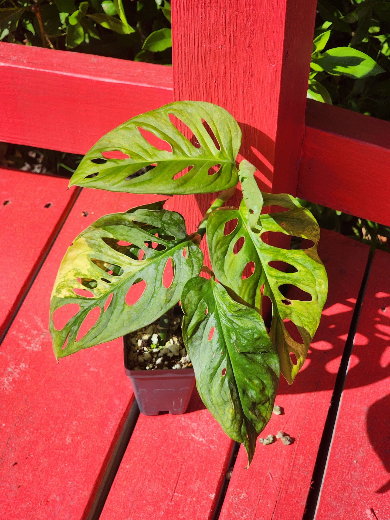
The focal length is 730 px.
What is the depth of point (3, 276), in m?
1.139
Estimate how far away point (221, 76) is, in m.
0.804
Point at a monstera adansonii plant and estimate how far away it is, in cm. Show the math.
Pixel: (232, 255)
Opposite edges: (122, 125), (271, 411)
Apparent span = √((271 - 122)² + (411 - 125)²) = 322 px
Actual span ≈ 34.8 cm
Depth = focal length · actual span / apparent span = 730 · 34.8 / 322 = 78.9 cm
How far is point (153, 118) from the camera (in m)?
0.783
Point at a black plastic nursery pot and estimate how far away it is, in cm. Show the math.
Pixel: (160, 388)
Opposite edges: (126, 375), (189, 398)
Apparent span = √((189 - 126)² + (398 - 375)²) = 67 px
Actual span ≈ 8.6 cm
Depth = focal length · actual span / apparent span = 730 · 8.6 / 67 = 93.7 cm
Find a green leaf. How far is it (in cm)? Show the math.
Pixel: (272, 275)
Opposite edges: (242, 201), (303, 362)
Apparent span = √((303 - 242)² + (362 - 201)²) = 172 px
Actual span ≈ 18.5 cm
Depth = focal length · actual span / apparent span = 730 · 18.5 / 172 = 78.5 cm
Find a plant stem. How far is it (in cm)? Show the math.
Pixel: (215, 206)
Opposite edges: (197, 232), (233, 186)
Apparent span = √((233 - 197)² + (232 - 186)²) = 58 px
Actual span ≈ 6.7 cm
Depth = focal length · actual span / apparent span = 730 · 6.7 / 58 = 84.3 cm
